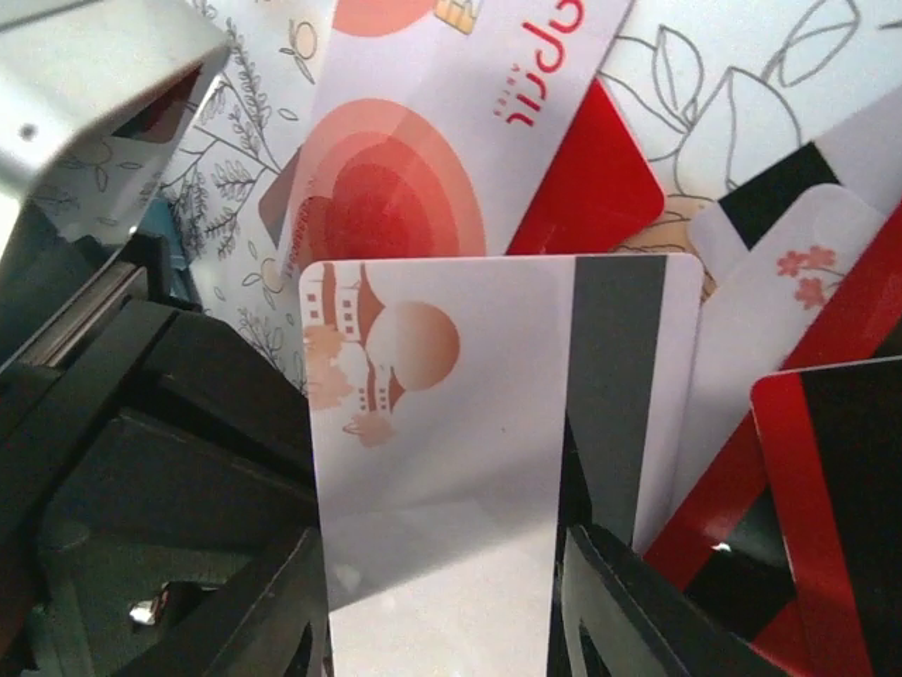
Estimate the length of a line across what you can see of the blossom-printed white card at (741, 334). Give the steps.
Physical span ≈ 1.2 cm
Edges: (703, 307), (781, 363)
Span in the image = √((781 − 703)² + (363 − 307)²) = 96 px
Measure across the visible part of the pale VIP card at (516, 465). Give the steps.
Physical span ≈ 5.2 cm
Edges: (316, 470), (671, 462)
Span in the image = √((671 − 316)² + (470 − 462)²) = 355 px
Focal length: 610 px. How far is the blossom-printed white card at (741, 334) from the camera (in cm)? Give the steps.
Depth = focal length × physical span ÷ span in the image = 610 × 1.2 ÷ 96 = 7.6 cm
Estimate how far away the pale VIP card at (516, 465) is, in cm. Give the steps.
Depth = focal length × physical span ÷ span in the image = 610 × 5.2 ÷ 355 = 8.9 cm
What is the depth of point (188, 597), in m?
0.110
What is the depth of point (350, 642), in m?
0.098
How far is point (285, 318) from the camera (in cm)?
15.3
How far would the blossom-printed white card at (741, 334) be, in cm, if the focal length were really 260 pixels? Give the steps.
Depth = focal length × physical span ÷ span in the image = 260 × 1.2 ÷ 96 = 3.2 cm
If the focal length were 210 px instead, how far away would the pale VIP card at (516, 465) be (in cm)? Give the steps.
Depth = focal length × physical span ÷ span in the image = 210 × 5.2 ÷ 355 = 3.1 cm
